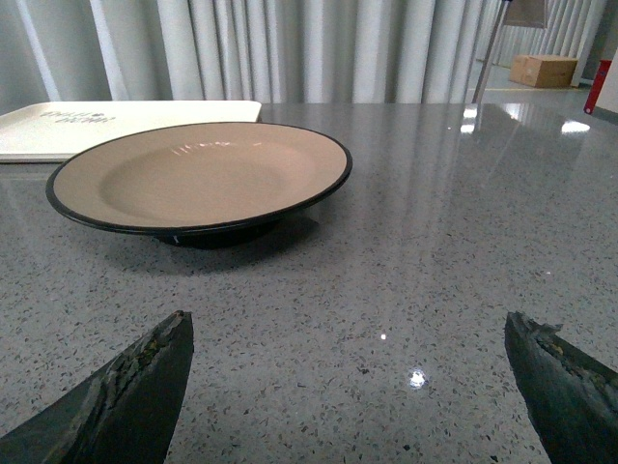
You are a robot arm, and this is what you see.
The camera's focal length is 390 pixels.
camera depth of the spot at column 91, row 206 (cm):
25.0
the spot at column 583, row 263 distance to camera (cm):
27.0
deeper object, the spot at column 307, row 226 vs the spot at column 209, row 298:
spot at column 307, row 226
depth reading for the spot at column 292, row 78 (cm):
72.1
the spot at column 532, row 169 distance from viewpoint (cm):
43.4
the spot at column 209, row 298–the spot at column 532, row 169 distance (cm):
39.0
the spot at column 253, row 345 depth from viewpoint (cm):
20.0
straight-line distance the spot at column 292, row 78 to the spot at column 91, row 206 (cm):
55.8
